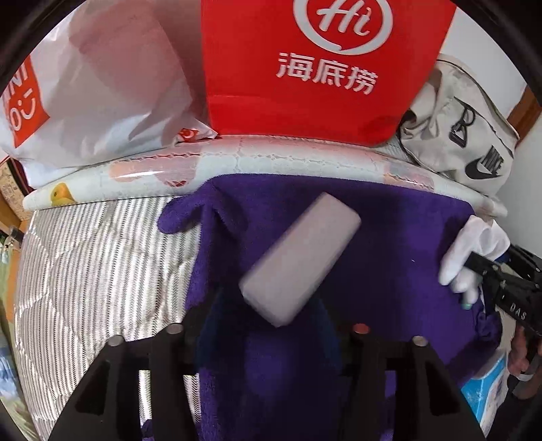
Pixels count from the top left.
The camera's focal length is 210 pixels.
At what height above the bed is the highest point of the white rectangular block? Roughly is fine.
6 cm

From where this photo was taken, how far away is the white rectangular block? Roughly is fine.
10 cm

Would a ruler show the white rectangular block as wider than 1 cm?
yes

